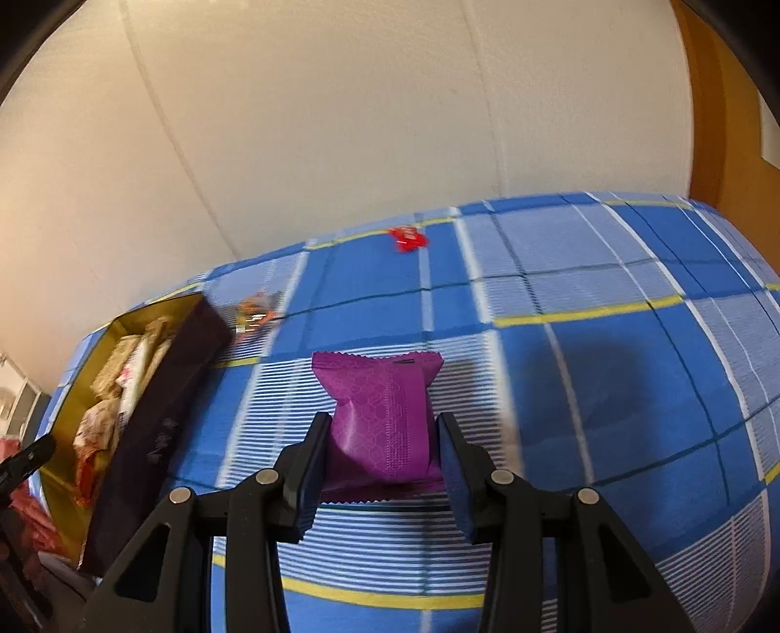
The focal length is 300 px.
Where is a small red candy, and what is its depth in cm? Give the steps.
Position in the image: (407, 239)
Opposite edges: (393, 242), (424, 234)
Size in pixels = √((424 − 393)² + (242 − 234)²) = 32 px
True size ≈ 3.0 cm
Distance from the camera = focal length × true size ÷ size in pixels = 300 × 3.0 ÷ 32 = 28.1 cm
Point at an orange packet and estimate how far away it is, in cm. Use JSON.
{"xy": [254, 312], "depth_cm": 24.6}
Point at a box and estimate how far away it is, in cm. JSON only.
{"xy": [161, 414], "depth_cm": 17.8}
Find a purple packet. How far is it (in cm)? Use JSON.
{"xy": [385, 414], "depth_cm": 10.4}
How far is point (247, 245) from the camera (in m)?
0.400
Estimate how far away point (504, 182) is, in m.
0.318
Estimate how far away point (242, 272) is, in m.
0.349
